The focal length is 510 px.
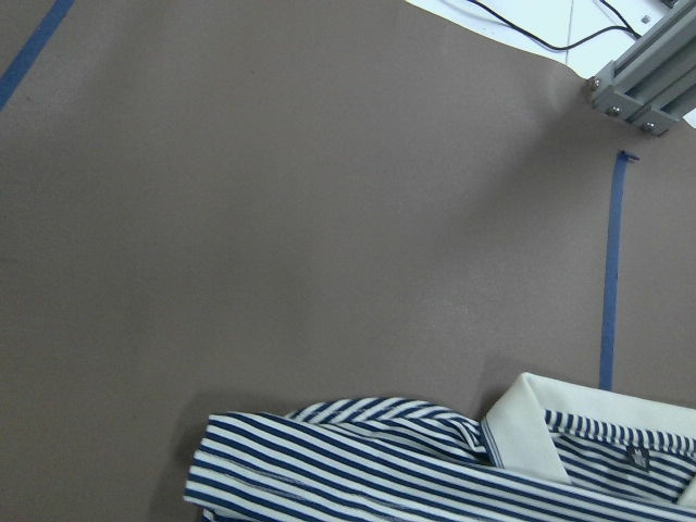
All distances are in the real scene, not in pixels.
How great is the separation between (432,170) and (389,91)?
0.065 meters

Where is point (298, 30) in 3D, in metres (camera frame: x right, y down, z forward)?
(-0.035, -0.162, 0.352)

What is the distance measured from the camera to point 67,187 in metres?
0.276

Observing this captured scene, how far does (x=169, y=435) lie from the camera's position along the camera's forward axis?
0.816 feet

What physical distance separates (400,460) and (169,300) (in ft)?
0.485

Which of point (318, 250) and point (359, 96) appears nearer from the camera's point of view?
point (318, 250)

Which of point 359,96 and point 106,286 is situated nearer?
point 106,286

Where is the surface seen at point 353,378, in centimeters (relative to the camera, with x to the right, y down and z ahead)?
(0.3, 6.4, 28.2)

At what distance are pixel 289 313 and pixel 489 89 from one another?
0.762ft

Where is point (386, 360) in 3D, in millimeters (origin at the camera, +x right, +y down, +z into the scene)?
(22, 55, 290)

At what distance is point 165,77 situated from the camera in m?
0.313

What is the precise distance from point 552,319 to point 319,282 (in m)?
0.156

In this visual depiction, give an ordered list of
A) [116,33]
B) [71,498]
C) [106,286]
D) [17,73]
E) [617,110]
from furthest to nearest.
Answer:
[617,110] → [116,33] → [17,73] → [106,286] → [71,498]

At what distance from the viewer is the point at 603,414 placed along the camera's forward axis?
1.014ft

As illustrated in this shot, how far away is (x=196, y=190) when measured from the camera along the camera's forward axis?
29.4 centimetres

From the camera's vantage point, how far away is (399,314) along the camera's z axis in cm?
30.2

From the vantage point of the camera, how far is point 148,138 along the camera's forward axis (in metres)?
0.297

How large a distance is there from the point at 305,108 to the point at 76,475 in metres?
0.244

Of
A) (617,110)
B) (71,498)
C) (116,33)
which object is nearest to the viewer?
(71,498)

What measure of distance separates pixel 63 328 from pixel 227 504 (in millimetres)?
118

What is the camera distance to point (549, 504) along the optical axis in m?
0.265

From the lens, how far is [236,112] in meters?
0.318

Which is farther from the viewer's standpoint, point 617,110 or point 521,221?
point 617,110
